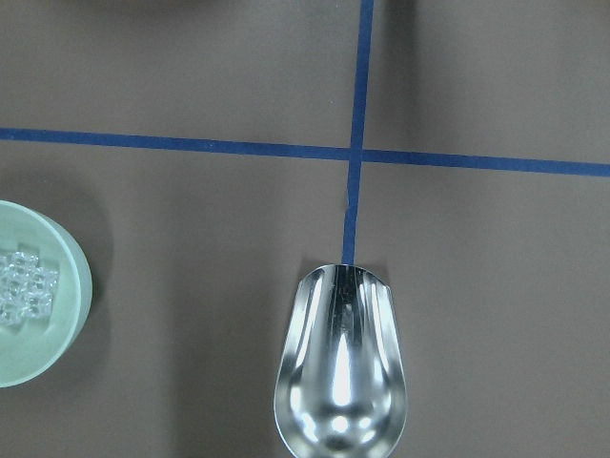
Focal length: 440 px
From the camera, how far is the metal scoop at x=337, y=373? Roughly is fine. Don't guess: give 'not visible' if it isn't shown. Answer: 34 cm
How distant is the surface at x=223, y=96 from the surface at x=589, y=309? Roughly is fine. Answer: 34 cm
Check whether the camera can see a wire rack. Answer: No
